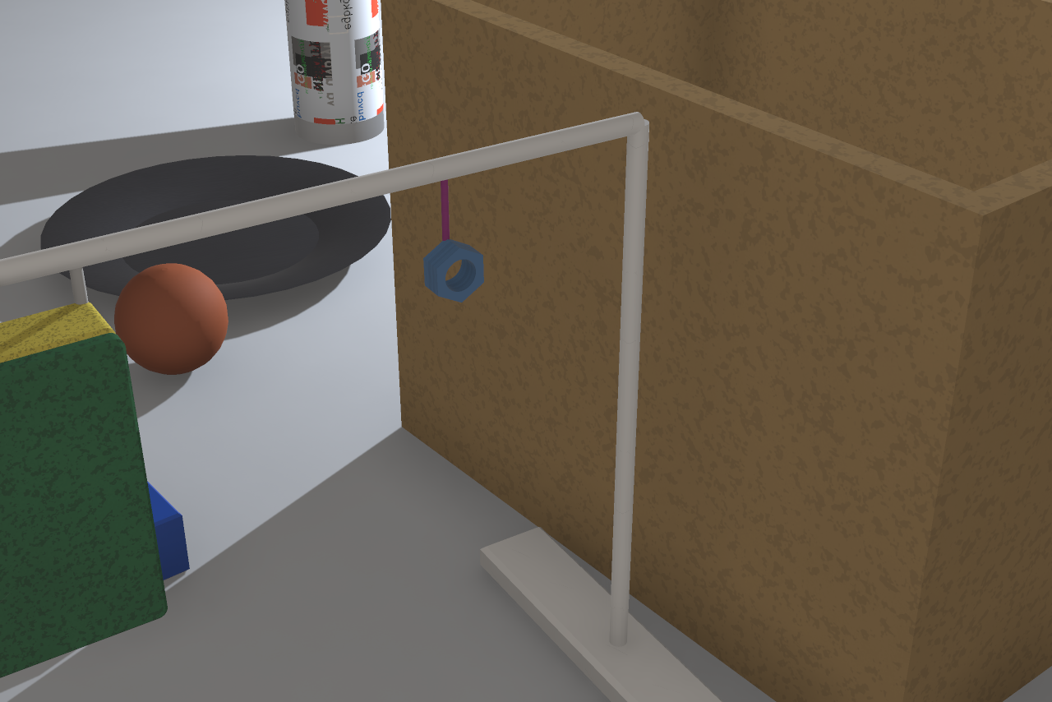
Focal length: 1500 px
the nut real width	18 mm.
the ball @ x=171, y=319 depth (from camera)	741 mm.
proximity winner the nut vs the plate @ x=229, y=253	The nut.
